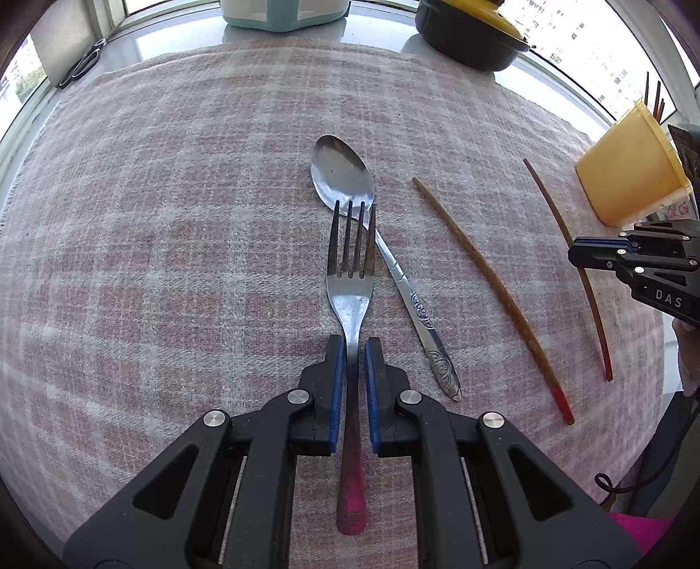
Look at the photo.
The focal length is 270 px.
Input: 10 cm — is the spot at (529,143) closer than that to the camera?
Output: No.
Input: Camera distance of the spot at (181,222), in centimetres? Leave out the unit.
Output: 12.7
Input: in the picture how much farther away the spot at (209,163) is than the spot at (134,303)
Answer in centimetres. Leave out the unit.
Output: 3.0
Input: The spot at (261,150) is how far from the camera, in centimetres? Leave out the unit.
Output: 14.9
